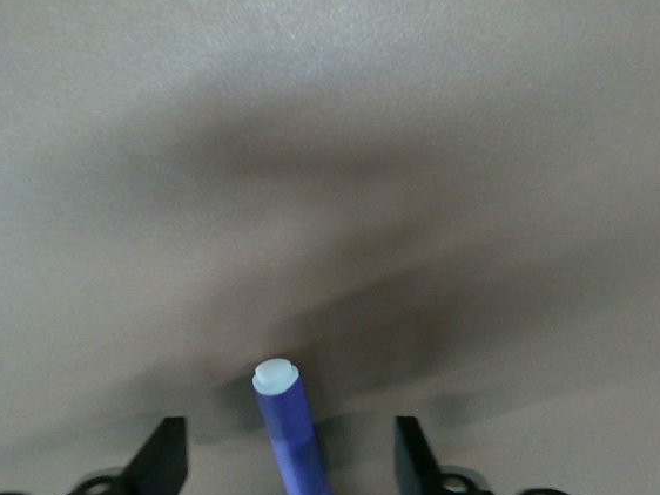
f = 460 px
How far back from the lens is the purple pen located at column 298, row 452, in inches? around 5.8 inches
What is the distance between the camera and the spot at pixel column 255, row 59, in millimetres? around 117 millimetres
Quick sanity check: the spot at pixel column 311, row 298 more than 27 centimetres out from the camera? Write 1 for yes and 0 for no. 0
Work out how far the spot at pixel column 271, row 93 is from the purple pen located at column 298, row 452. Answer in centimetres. around 11.2 centimetres
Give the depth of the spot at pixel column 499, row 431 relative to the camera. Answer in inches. around 6.3 inches
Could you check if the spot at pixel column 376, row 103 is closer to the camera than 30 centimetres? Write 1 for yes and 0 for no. 1
